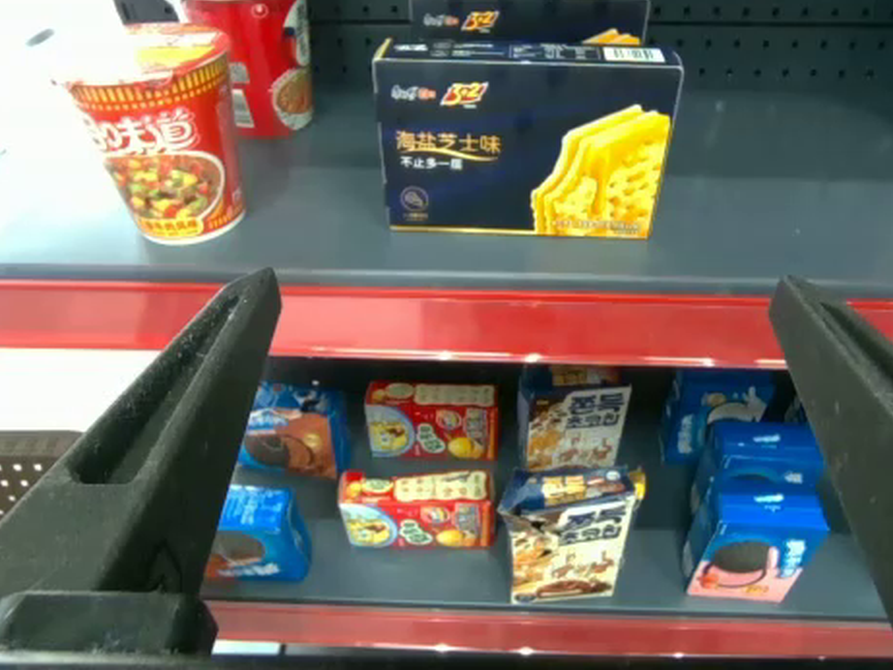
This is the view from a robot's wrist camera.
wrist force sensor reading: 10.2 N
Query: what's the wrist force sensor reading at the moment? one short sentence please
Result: the wrist force sensor reads 10.2 N.
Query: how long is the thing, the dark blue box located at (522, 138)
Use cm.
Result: Approx. 15.3 cm.
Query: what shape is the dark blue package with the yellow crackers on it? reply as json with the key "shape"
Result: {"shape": "rectangular box"}
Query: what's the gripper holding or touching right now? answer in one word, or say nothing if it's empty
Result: nothing
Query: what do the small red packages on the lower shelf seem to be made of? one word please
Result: cardboard
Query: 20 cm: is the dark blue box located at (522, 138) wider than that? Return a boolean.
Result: False
